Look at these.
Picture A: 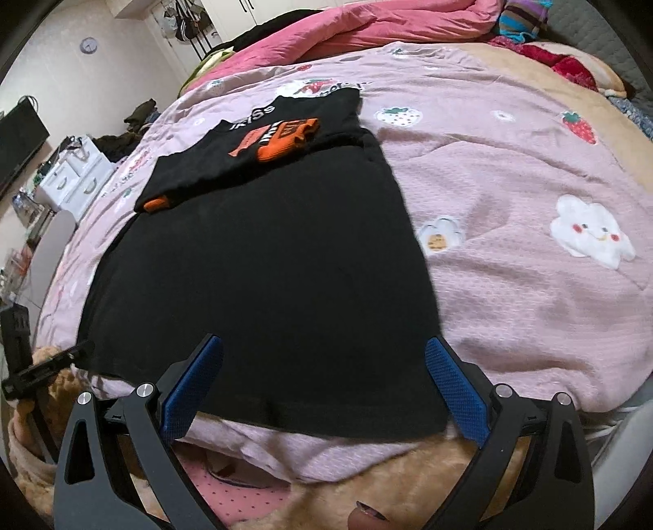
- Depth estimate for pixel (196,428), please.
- 144 millimeters
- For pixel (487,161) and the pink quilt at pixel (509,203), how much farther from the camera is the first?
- 31 millimeters
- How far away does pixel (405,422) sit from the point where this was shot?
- 101 millimeters
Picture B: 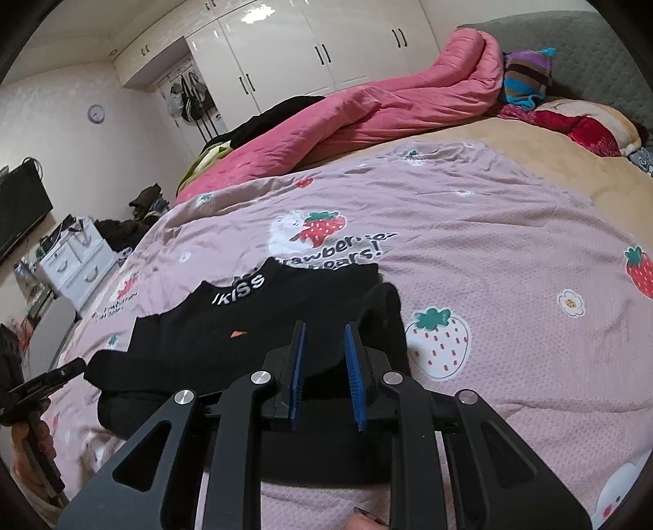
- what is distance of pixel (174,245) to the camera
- 596 millimeters
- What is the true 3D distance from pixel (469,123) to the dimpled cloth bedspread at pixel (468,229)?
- 771 millimeters
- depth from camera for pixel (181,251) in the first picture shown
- 223 millimeters
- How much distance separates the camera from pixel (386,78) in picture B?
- 1930 millimeters
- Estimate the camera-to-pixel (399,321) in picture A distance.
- 122 millimeters
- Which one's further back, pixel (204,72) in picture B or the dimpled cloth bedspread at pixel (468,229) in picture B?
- pixel (204,72) in picture B
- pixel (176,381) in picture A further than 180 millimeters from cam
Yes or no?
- no
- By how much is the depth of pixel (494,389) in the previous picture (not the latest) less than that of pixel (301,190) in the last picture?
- 536 millimeters
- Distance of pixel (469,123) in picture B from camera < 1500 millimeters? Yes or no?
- yes
